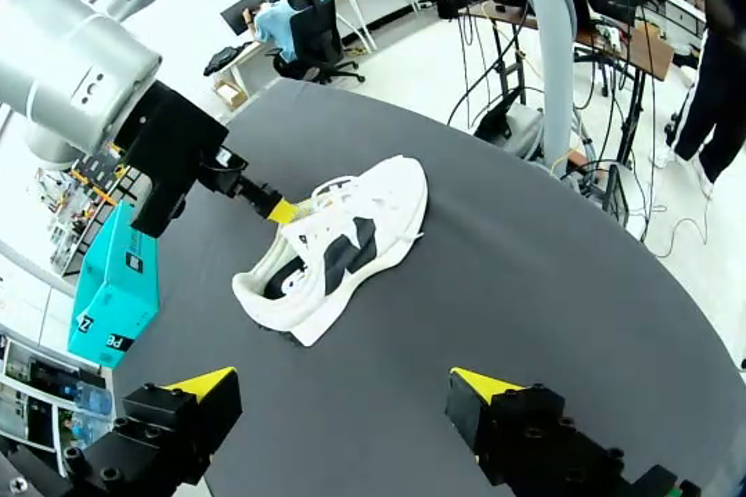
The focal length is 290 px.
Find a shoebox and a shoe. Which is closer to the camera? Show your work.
Shoebox: at (118, 294), depth ≈ 48.9 cm
Shoe: at (355, 229), depth ≈ 33.0 cm
Comparison: 33.0 < 48.9
Closer: shoe
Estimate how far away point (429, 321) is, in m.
0.310
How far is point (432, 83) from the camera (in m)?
1.812
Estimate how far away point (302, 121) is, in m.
0.669
